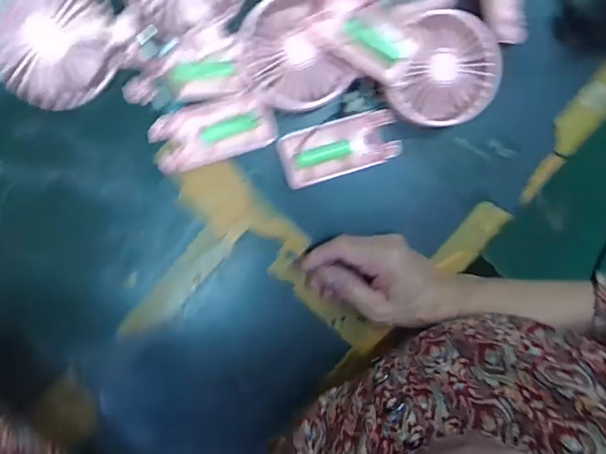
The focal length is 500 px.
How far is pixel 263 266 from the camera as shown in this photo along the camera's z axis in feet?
1.441

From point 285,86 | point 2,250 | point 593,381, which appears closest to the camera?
point 593,381

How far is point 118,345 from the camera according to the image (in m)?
0.438

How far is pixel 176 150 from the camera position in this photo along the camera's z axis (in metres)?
0.410

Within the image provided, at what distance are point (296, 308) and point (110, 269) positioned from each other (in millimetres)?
165

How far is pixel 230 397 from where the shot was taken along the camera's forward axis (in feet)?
1.487

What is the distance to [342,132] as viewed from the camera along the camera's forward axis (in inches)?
16.59

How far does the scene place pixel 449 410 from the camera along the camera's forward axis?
0.989 feet

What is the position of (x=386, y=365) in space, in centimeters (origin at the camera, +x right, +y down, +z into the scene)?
(6.3, 10.4, 37.5)

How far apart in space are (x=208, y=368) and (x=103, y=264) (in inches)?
5.15

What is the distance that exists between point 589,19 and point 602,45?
2.5 cm

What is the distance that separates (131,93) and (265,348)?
245 millimetres

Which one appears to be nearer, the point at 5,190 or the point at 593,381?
the point at 593,381

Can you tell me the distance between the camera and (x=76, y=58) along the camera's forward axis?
0.371 m

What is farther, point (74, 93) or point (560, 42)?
point (560, 42)

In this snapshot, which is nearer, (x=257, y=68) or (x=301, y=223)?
(x=257, y=68)

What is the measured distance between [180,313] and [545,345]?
11.48 inches

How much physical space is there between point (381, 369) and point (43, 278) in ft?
0.973

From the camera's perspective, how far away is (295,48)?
37.5 centimetres

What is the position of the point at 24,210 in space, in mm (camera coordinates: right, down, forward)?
(-235, -14, 422)

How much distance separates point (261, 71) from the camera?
0.380m

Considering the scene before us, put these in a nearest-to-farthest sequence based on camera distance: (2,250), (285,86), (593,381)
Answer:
(593,381) → (285,86) → (2,250)

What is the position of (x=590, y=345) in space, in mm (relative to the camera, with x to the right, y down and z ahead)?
(166, 68, 285)
